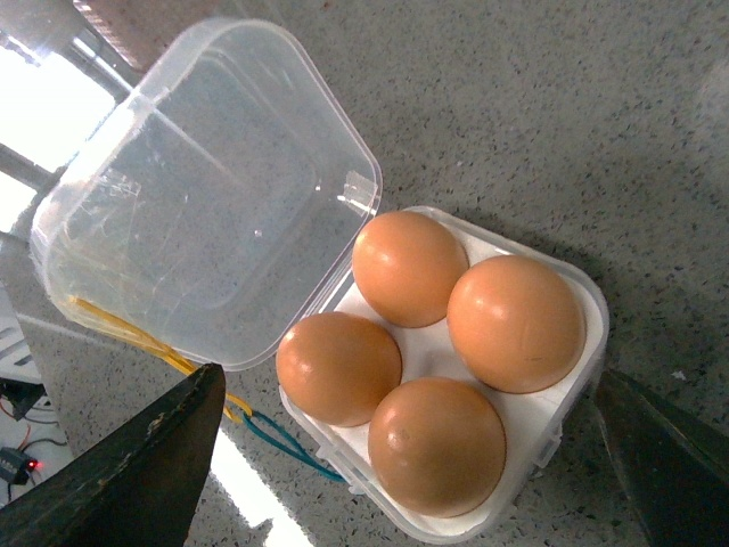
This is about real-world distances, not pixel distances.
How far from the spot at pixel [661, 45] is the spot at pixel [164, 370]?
32.9 centimeters

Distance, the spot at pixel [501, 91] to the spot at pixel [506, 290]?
16.7 centimeters

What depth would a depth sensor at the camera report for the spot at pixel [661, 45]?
21.7 centimeters

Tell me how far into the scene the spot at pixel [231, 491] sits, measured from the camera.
22.4 centimeters

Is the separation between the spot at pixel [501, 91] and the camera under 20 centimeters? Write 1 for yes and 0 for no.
0

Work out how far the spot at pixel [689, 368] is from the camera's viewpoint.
15.4 centimeters

